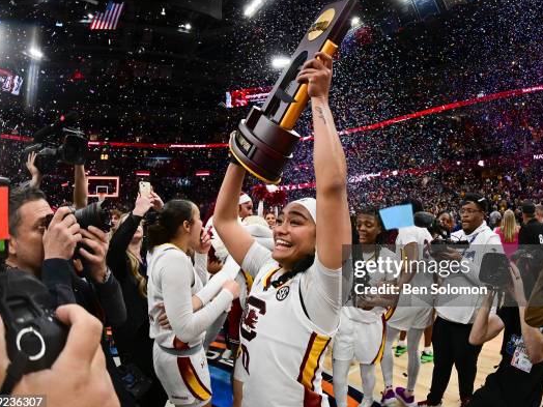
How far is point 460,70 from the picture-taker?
1703 centimetres

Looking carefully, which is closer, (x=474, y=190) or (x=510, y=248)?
(x=510, y=248)

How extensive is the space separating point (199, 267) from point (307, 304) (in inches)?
77.8

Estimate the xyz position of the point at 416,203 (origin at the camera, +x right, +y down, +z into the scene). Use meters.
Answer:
(1.81, 0.00, 5.64)

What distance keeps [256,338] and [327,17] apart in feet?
3.62

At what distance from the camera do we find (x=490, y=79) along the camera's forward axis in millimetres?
17149

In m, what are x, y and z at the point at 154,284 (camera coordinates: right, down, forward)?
(-0.61, 0.42, 2.39)

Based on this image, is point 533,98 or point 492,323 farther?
point 533,98

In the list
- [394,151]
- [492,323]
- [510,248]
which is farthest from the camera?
[394,151]

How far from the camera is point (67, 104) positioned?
2172 centimetres

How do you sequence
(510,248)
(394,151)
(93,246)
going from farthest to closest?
(394,151), (510,248), (93,246)

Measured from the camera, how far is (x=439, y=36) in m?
14.7

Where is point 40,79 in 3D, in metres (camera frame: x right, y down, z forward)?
(-9.48, -5.12, 19.03)

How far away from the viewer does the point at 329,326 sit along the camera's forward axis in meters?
1.56

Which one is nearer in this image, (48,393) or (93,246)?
(48,393)

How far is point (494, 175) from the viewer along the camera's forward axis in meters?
19.2

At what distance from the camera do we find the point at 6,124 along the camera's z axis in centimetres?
1968

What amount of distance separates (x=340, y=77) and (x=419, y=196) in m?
6.24

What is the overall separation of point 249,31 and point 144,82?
23.5 feet

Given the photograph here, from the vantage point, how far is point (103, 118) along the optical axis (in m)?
23.6

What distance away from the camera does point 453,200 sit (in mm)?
16620

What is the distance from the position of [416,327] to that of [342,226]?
127 inches

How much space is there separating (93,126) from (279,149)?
24799 millimetres
